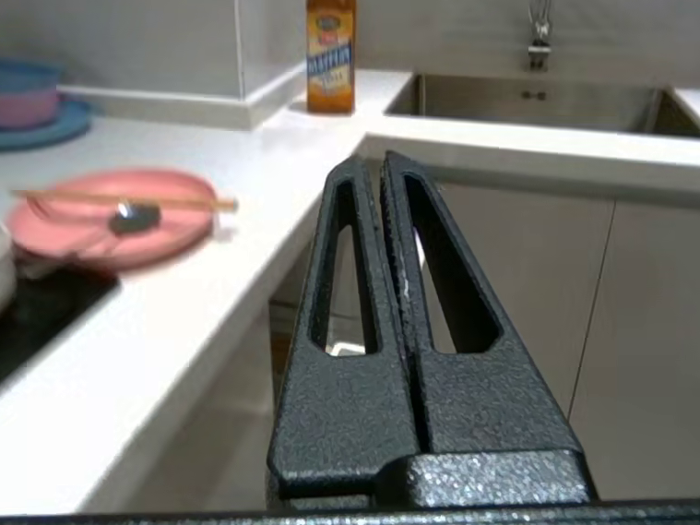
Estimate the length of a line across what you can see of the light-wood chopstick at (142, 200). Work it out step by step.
Real size ≈ 23.1 cm
Opposite edges: (12, 194), (237, 205)
Apparent size = sqrt((237 - 12)^2 + (205 - 194)^2) = 225 px
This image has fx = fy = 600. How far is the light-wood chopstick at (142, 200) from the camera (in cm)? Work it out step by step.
Distance from the camera = focal length * real size / apparent size = 600 * 23.1 / 225 = 61.6 cm
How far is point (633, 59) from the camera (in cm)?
128.1
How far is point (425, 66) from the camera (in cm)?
131.6
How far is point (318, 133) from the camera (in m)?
0.887
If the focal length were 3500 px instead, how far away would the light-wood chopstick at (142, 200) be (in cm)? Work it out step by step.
Distance from the camera = focal length * real size / apparent size = 3500 * 23.1 / 225 = 359.3 cm
